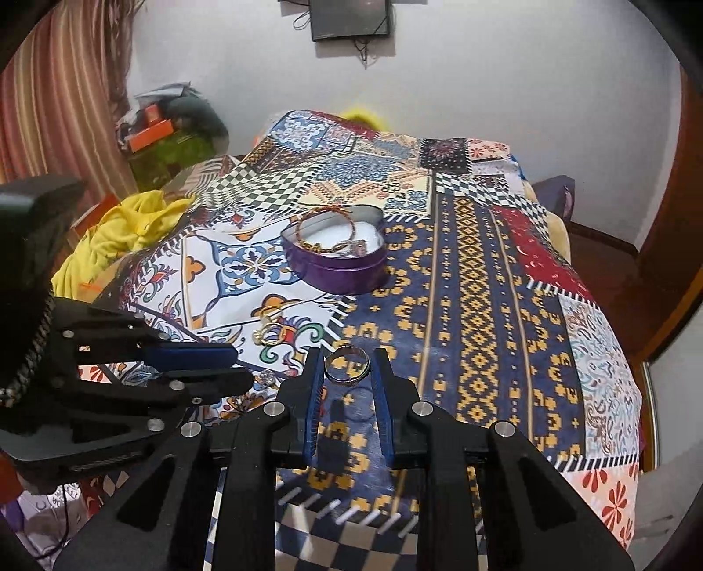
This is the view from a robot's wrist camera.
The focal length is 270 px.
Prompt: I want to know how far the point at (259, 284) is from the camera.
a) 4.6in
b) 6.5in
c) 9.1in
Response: c)

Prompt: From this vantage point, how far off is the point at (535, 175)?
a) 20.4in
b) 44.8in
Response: b)

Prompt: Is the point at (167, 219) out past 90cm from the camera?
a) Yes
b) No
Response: b)

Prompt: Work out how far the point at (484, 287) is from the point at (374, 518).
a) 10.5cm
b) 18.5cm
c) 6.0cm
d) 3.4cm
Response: b)

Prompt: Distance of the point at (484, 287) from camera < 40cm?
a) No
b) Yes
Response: b)

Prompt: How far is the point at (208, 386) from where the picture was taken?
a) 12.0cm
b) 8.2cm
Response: a)

